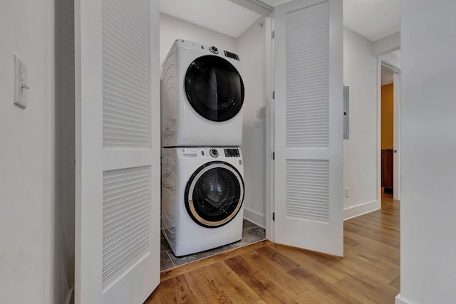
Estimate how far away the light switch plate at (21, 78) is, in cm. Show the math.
Endpoints: (21, 60), (21, 108)
Actual span ~ 12.4 cm
Apparent span = 108 - 60 = 48 px
Focal length ~ 190 px
Distance = focal length * actual span / apparent span = 190 * 12.4 / 48 = 49.1 cm
